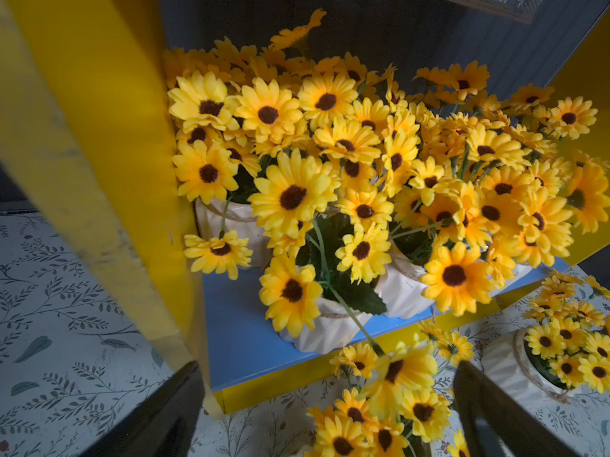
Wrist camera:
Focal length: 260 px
Not the pixel distance, the real one: how far is pixel [90, 434] from pixel [315, 150], in inches?
=> Best guess: 14.1 in.
What is the depth value of pixel [422, 169], in inches?
=> Looks like 6.0 in.
Looking at this photo, what's the depth of pixel [89, 328], in inches?
=> I'd say 13.6 in.
Could you work out the distance between pixel [181, 75] and pixel [177, 387], in inches?
=> About 6.2 in.
What's the distance to pixel [315, 150] from the camera position, in inches?
=> I'd estimate 5.8 in.
Roughly how far is pixel [445, 337] from pixel [422, 169] in the actual scene, in inches?
=> approx 7.5 in
